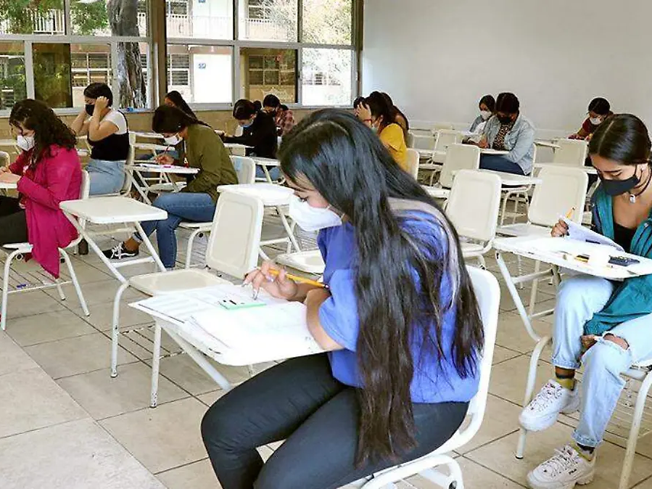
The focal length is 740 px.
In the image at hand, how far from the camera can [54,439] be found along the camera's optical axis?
246 cm

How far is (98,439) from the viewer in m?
2.47

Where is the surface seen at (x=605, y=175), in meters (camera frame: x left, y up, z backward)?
(-0.95, 0.24, -2.55)

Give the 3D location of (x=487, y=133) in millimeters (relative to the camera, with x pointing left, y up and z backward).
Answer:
(-1535, 1058, -7098)

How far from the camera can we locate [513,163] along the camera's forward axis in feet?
22.0

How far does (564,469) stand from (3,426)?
6.21 feet

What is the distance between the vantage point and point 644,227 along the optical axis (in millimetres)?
2536

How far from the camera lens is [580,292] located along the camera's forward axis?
8.08ft

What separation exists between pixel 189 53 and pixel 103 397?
7.38 meters

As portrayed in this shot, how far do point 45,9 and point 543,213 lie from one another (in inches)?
254

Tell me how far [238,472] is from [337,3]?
10133 mm

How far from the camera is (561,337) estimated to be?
2477 mm

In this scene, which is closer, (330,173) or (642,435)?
(330,173)

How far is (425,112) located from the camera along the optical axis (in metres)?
10.4

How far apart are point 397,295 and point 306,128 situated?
393mm

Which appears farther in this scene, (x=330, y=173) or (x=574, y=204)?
(x=574, y=204)

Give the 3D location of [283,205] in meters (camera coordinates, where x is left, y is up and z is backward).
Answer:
(0.23, 0.21, -4.06)

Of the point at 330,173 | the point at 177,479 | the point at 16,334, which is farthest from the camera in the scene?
the point at 16,334

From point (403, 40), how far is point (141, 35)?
12.0 feet

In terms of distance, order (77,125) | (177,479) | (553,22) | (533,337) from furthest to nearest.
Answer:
1. (553,22)
2. (77,125)
3. (533,337)
4. (177,479)

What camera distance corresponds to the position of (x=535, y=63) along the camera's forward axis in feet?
29.4

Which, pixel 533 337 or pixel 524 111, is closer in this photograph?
pixel 533 337

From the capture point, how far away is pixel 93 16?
343 inches
